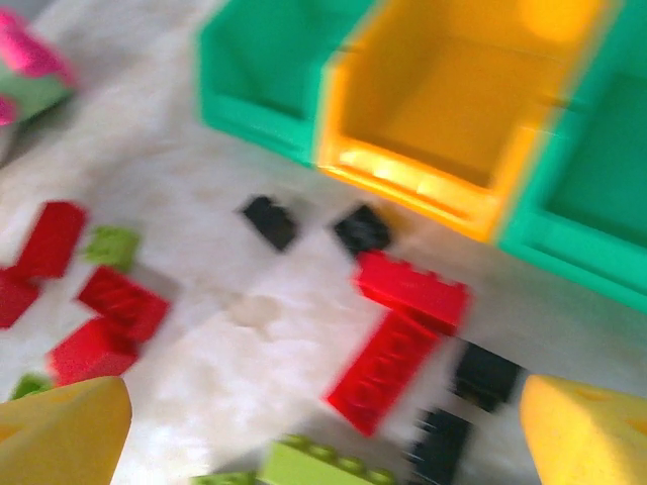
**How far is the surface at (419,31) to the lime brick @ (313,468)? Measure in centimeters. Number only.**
29.1

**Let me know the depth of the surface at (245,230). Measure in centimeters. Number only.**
30.0

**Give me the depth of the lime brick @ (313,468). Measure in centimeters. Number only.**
19.4

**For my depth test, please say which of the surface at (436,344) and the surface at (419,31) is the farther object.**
surface at (419,31)

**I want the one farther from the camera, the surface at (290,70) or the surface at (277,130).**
surface at (290,70)

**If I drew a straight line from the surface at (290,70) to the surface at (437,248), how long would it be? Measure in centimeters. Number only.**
21.1

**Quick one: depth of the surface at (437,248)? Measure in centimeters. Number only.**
25.7

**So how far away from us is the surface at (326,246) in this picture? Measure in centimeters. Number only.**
27.8

